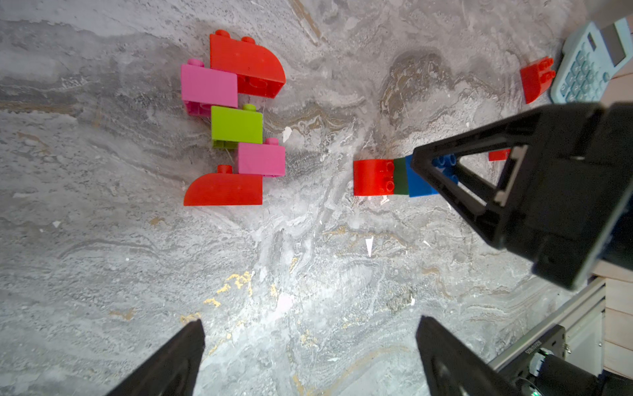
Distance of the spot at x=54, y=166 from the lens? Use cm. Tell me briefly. The spot at x=54, y=166 sits 13.5cm from the camera.
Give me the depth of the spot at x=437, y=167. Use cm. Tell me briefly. In camera coordinates, the spot at x=437, y=167 has a depth of 16.6cm.
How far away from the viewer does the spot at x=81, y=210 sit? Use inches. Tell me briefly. Along the camera's viewing axis, the spot at x=81, y=210 is 5.6in out.
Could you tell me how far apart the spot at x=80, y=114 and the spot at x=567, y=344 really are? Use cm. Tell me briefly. distance from the spot at x=80, y=114 to the spot at x=567, y=344 is roughly 75.8cm
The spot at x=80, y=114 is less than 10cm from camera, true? No.
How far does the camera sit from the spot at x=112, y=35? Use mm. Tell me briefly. Measured from the camera, the spot at x=112, y=35 is 143mm away.
